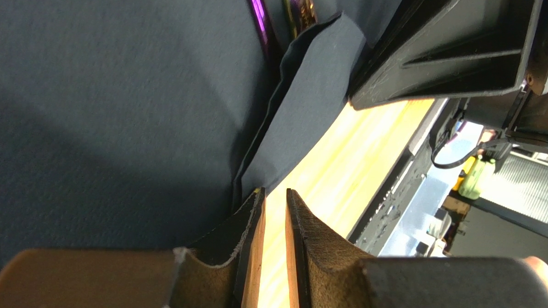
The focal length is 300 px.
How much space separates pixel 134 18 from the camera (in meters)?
0.079

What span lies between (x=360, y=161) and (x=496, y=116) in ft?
0.901

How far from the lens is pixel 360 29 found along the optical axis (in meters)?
0.163

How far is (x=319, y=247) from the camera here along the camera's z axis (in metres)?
0.078

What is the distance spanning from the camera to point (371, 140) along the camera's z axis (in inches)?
9.62

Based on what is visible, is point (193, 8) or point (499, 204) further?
point (499, 204)

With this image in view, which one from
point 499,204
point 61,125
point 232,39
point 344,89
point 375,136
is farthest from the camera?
point 499,204

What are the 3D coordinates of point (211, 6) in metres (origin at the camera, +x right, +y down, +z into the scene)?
(-0.020, -0.046, 0.094)

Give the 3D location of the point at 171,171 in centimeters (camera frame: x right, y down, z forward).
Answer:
(-3.7, 0.6, 10.7)

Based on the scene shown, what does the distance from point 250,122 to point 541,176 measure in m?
5.129

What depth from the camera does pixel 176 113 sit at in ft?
0.327

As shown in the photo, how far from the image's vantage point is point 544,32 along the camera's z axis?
0.120m

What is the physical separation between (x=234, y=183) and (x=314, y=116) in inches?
2.10

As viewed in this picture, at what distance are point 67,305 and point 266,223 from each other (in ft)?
0.471

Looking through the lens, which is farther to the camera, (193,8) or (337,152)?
(337,152)

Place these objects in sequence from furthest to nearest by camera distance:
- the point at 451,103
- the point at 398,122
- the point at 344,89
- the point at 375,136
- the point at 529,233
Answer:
the point at 529,233
the point at 451,103
the point at 398,122
the point at 375,136
the point at 344,89

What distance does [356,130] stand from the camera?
0.214 metres

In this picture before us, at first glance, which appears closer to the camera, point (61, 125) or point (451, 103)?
point (61, 125)

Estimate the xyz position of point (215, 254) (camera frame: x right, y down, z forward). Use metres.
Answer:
(-0.014, 0.024, 0.072)

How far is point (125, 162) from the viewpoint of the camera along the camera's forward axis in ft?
0.305

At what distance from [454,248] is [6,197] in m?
4.576

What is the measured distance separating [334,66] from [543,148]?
1.225 ft

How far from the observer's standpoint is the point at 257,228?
0.103m
